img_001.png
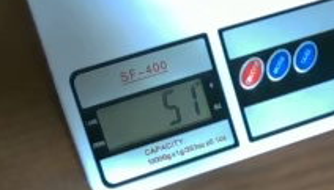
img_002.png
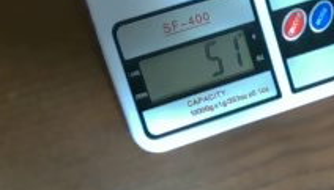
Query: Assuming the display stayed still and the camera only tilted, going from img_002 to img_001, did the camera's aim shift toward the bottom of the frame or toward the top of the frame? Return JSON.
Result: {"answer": "toward the top of the frame"}
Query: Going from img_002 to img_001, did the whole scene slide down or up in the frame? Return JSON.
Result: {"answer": "down"}
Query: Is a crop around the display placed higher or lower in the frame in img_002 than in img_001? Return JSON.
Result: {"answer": "higher"}
